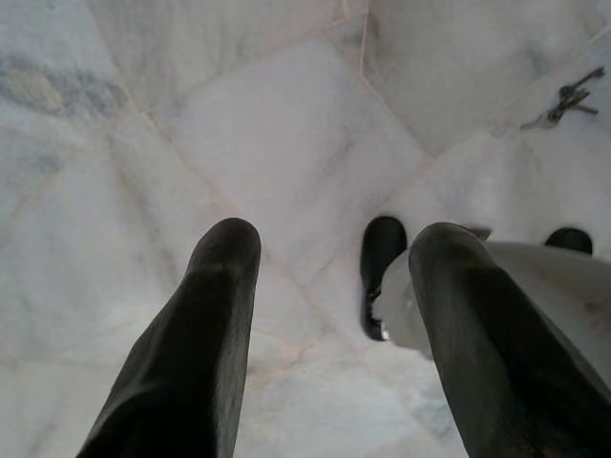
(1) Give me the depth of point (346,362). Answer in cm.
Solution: 65.1
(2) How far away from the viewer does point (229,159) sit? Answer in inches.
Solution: 24.8
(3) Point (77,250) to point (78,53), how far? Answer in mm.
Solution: 325
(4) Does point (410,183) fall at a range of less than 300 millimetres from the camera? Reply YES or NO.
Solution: NO
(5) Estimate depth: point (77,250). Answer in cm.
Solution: 66.5
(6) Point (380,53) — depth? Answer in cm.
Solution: 60.0
